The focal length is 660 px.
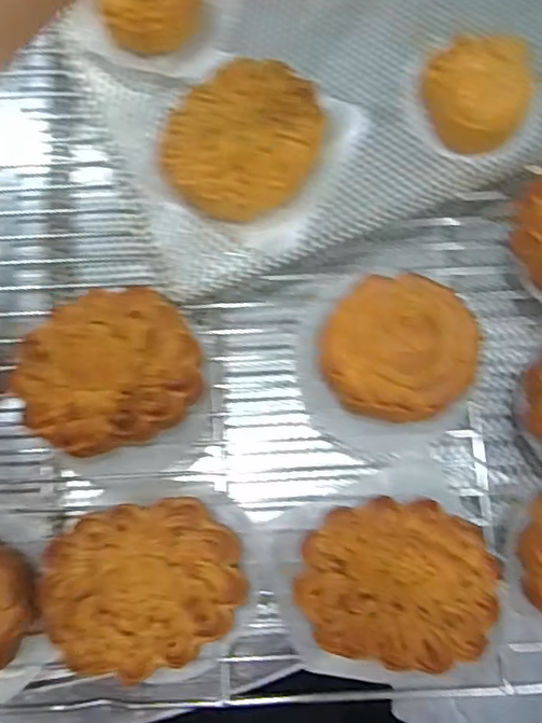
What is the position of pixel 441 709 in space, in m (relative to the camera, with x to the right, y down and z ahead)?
(0.256, 0.525, 0.974)

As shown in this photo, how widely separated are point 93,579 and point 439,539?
14.8cm

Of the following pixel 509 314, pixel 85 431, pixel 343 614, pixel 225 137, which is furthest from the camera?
pixel 509 314

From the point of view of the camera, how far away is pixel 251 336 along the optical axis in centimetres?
37.1

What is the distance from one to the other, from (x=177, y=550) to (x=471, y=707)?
878 millimetres

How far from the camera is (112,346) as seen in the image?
1.004 feet

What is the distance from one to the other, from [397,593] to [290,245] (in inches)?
7.23

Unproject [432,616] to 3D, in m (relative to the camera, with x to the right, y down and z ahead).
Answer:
(0.067, 0.107, 0.271)

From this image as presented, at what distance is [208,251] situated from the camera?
1.172ft

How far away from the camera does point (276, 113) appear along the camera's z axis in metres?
0.348

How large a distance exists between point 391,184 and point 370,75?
0.068 m

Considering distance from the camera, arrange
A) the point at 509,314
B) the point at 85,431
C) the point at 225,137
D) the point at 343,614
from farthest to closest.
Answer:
the point at 509,314 > the point at 225,137 > the point at 85,431 > the point at 343,614

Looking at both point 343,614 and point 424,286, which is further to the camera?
point 424,286

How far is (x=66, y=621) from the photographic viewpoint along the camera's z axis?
275 mm

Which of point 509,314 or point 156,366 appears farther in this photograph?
point 509,314

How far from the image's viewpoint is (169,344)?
30.9cm

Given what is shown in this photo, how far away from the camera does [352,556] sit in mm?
280

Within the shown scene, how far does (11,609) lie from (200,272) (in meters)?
0.186

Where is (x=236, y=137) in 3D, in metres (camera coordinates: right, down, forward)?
(-0.018, -0.113, 0.339)

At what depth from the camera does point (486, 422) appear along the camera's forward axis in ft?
1.191

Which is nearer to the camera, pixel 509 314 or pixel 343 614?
pixel 343 614

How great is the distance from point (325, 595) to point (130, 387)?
127 mm

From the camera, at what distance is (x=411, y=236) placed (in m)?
0.387
